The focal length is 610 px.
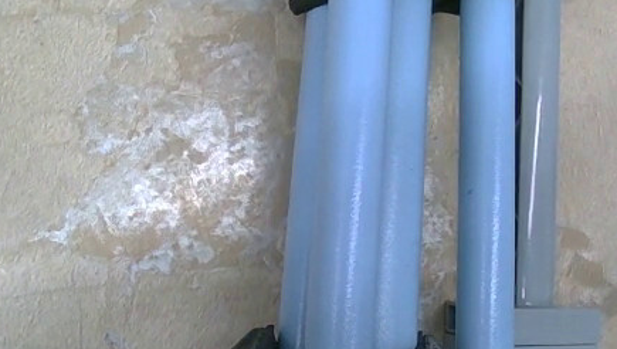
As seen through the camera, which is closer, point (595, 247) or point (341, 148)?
point (341, 148)

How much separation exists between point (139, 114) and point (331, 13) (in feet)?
0.205

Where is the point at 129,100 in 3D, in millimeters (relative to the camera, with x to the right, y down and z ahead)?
(-46, -19, 167)

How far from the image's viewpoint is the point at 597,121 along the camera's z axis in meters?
0.196

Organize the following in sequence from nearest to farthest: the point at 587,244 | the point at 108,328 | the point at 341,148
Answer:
the point at 341,148 < the point at 108,328 < the point at 587,244

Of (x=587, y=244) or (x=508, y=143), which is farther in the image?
(x=587, y=244)

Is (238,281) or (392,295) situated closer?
(392,295)

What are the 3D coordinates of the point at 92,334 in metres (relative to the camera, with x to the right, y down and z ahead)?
(-0.054, 0.041, 0.158)

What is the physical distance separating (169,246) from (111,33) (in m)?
0.057

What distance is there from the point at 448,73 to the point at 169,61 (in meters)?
0.081

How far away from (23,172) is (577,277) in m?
0.164

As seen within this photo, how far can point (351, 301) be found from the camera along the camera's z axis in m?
0.118

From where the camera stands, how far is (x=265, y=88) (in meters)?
0.175

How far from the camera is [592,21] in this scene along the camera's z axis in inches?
7.88

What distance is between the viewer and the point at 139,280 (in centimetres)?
16.2

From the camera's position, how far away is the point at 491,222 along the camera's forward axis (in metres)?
0.130

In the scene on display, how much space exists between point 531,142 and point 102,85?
11.3 cm

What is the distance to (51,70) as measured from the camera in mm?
164

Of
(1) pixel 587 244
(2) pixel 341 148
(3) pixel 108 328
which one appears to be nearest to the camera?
(2) pixel 341 148

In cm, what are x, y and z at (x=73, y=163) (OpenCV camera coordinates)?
(-5.9, -0.2, 16.2)

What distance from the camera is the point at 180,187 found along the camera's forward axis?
0.547 feet

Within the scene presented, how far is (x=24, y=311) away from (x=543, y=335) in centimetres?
13.0

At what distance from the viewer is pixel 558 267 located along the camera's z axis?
18.7 centimetres
